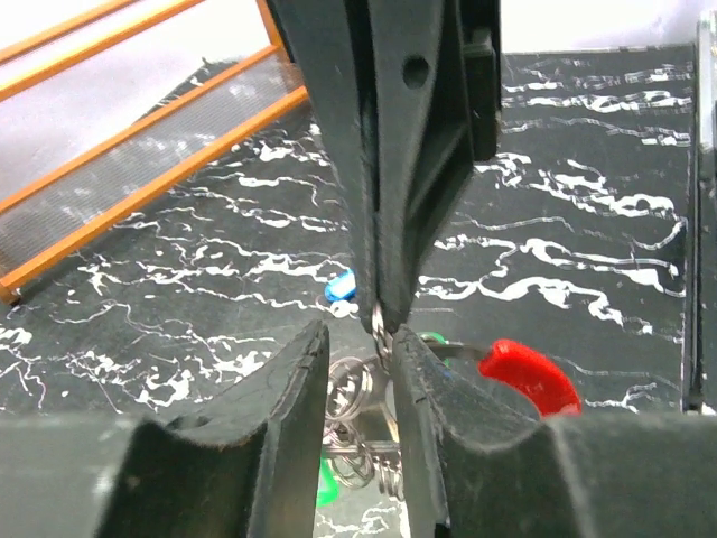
> which is deeper the spot at pixel 542,241 or the red segment seen at 527,376
I think the spot at pixel 542,241.
> Which has the larger depth value, the blue tag seen at 341,285 or the spot at pixel 419,360?
The blue tag seen at 341,285 is farther.
> camera to the spot at pixel 187,165 distance pls
Around 54.0 cm.
> Work out which of the spot at pixel 307,189 and the spot at pixel 435,433 is closer to the camera.
The spot at pixel 435,433 is nearer.
> How far away does the spot at pixel 667,286 sit from the point where this was shot?
Close to 32.1 cm.
> The blue tag seen at 341,285 and the red segment seen at 527,376: distance?
That's roughly 22.5 cm.
